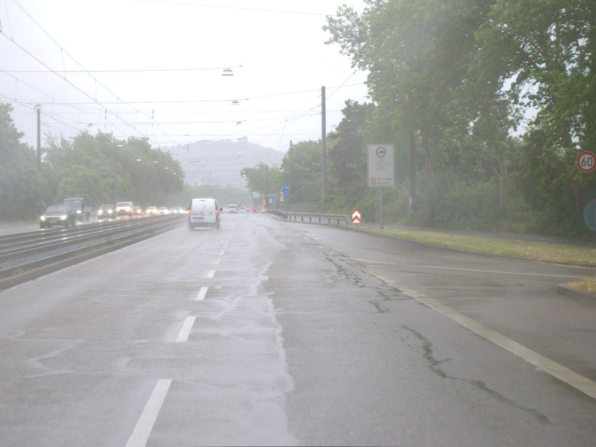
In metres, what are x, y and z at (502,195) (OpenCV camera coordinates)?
(10.87, -1.50, 67.98)

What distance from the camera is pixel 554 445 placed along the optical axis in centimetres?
809

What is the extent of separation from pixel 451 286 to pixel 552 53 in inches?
1188

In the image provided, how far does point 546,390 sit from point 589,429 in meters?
1.81

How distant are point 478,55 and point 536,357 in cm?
4264

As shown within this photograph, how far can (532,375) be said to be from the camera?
1126cm

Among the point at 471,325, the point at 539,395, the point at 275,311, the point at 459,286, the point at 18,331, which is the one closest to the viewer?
the point at 539,395

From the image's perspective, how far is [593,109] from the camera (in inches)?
1725

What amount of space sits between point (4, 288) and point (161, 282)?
3.29 metres

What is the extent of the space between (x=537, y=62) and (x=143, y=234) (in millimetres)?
17445

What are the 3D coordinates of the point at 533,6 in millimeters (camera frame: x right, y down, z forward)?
(8047, -7360, 43565)

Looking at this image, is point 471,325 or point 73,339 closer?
point 73,339

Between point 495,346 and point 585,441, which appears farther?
point 495,346

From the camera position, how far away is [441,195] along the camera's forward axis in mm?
77569

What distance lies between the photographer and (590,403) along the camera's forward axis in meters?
9.80

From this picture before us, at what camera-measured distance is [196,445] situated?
7945mm

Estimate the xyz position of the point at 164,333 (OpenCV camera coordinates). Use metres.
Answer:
(-1.52, 1.24, 14.50)

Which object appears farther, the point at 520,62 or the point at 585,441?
the point at 520,62

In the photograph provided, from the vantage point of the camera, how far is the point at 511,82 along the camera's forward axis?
52.5 meters

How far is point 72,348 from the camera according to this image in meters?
13.0

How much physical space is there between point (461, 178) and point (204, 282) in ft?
181

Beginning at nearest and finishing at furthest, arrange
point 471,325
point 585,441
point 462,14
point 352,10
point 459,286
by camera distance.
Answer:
point 585,441 < point 471,325 < point 459,286 < point 462,14 < point 352,10

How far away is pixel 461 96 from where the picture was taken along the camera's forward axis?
179ft
